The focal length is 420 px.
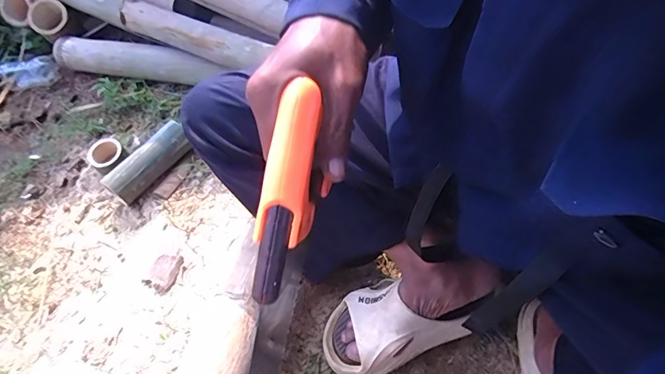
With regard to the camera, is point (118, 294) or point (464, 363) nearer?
point (464, 363)

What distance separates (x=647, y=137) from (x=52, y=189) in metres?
0.895

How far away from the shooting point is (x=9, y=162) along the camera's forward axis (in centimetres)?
82.3

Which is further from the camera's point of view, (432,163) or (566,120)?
(432,163)

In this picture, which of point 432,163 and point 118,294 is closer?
point 432,163

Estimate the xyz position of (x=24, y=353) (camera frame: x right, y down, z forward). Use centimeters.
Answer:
(-46.6, 25.2, 63.3)

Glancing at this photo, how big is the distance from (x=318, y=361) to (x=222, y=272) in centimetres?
20.9

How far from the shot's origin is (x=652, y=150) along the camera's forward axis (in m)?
0.198

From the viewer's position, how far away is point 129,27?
0.864m

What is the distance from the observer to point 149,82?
0.892 metres

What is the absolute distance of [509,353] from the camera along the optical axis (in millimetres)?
601

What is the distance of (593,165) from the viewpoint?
0.210 metres

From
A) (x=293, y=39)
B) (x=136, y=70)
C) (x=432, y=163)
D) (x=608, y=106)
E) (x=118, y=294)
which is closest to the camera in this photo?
(x=608, y=106)

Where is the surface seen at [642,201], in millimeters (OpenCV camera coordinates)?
(146, 7, 198)

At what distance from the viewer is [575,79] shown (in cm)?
20.1

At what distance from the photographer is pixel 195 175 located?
0.775 m

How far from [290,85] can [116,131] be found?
71.3 centimetres

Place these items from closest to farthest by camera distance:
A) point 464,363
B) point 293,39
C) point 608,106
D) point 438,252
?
point 608,106 < point 293,39 < point 438,252 < point 464,363

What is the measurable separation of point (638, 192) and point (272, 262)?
205mm

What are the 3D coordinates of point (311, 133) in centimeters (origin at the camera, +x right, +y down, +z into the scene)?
(-1.4, -3.4, 26.9)

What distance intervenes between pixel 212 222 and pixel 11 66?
23.53 inches

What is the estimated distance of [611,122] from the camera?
0.200 meters

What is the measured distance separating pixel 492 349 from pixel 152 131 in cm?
72.6
